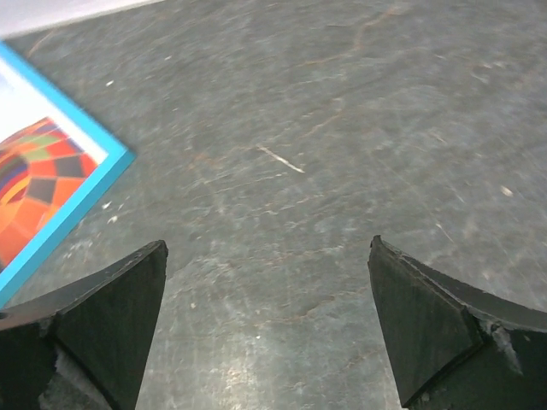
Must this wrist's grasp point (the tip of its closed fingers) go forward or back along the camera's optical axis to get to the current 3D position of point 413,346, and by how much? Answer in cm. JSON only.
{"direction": "back", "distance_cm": 4.6}

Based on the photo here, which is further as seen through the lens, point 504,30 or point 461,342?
point 504,30

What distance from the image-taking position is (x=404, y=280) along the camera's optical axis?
109mm

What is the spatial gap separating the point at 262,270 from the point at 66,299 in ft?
0.998

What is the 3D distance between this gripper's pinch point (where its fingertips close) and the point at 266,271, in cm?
23.9

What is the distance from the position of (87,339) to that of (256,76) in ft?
1.452

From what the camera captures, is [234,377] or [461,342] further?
[234,377]

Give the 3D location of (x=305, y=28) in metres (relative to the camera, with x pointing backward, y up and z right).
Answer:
(-0.488, 0.234, 0.042)

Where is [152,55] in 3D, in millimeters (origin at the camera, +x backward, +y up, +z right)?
(-547, 223, -180)

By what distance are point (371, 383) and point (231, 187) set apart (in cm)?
24.7

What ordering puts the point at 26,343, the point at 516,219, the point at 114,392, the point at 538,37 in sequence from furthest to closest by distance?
the point at 538,37 > the point at 516,219 > the point at 114,392 > the point at 26,343

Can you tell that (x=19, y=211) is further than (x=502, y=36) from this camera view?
Yes

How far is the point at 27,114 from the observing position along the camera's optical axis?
558 mm

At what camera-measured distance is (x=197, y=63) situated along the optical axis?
516 millimetres

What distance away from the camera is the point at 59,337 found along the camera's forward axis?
7.3 centimetres

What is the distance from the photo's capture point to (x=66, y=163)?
498 millimetres

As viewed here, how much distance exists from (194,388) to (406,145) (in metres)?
0.328

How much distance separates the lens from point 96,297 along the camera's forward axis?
8.8 cm

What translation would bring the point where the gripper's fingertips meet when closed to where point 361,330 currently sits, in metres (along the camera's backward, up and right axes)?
(-0.190, -0.099, 0.084)

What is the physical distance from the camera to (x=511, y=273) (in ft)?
1.066

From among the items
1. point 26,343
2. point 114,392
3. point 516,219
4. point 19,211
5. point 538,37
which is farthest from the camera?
point 19,211

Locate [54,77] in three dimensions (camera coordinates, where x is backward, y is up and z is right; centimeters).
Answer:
(-58.8, 20.6, -35.3)

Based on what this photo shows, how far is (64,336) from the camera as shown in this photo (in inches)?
2.95

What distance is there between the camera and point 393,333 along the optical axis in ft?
0.393

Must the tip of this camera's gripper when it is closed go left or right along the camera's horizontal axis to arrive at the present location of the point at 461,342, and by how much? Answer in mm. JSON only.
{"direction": "right", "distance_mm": 42}

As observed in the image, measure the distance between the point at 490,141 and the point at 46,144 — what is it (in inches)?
22.21

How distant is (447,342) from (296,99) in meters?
0.400
